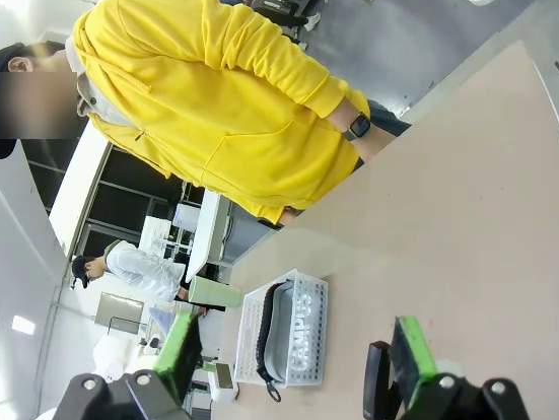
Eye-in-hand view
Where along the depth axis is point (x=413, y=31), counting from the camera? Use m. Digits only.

2.15

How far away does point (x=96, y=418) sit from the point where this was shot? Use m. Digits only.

0.08

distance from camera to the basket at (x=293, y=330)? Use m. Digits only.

0.61

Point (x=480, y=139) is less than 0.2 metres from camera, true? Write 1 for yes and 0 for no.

0

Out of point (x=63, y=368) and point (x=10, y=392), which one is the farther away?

point (x=63, y=368)

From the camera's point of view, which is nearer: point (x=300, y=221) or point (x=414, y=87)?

point (x=300, y=221)

